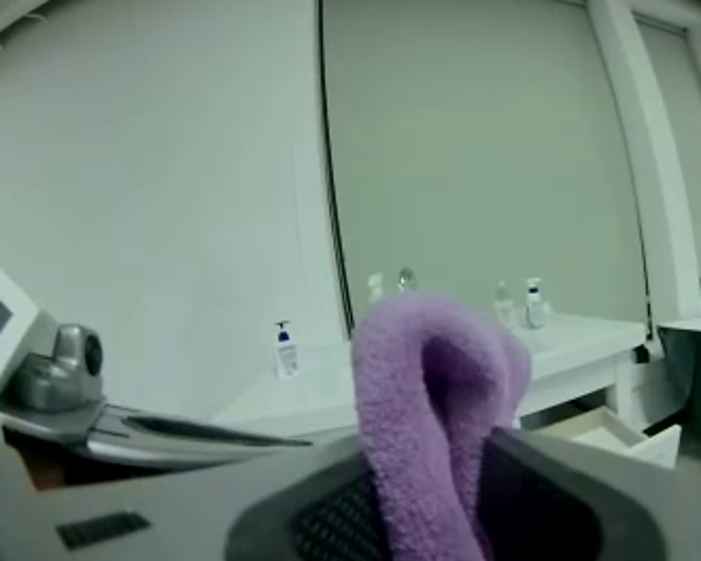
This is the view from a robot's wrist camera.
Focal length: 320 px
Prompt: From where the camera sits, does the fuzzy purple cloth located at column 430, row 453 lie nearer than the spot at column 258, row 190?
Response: Yes.

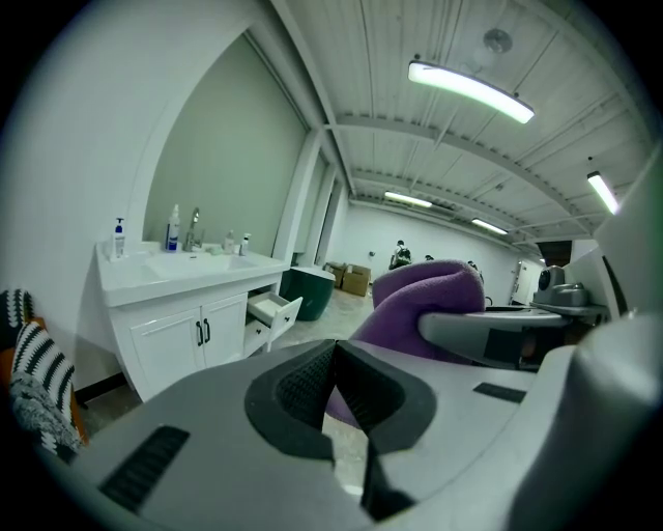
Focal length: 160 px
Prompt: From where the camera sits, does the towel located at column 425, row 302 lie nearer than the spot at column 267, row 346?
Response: Yes.

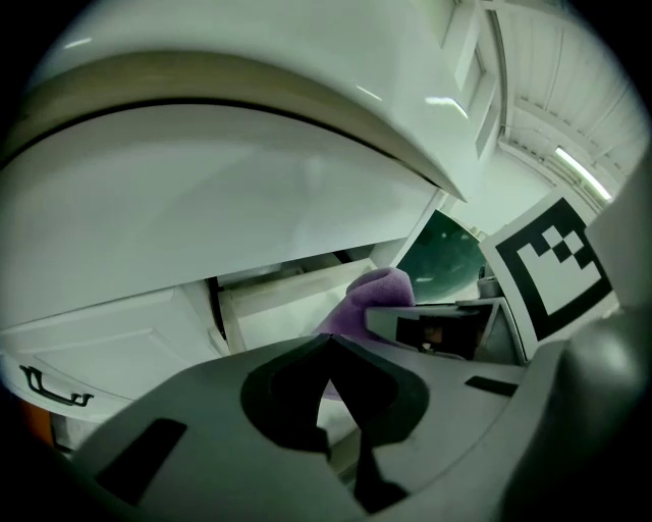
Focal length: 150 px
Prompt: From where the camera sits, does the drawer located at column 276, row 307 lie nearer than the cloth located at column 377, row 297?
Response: No.

